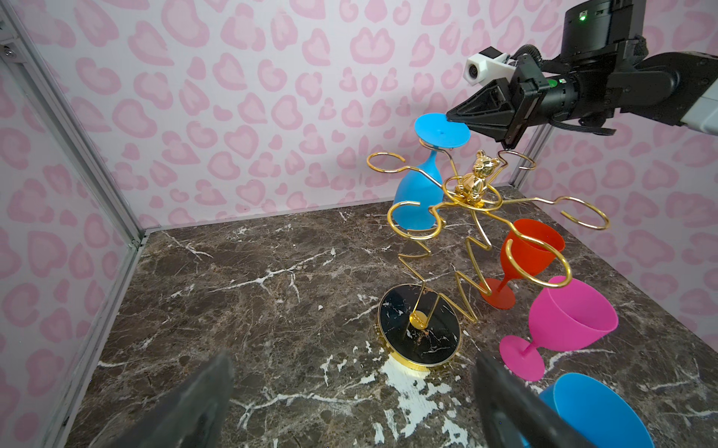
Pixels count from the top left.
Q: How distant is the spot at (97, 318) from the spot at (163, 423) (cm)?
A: 63.4 centimetres.
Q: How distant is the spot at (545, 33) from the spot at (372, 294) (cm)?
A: 75.0 centimetres.
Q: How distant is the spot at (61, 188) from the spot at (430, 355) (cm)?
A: 72.1 centimetres.
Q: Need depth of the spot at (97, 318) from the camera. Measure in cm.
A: 49.2 centimetres.
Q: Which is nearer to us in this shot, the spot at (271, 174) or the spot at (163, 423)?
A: The spot at (163, 423).
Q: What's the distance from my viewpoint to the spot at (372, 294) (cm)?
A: 53.3 centimetres.
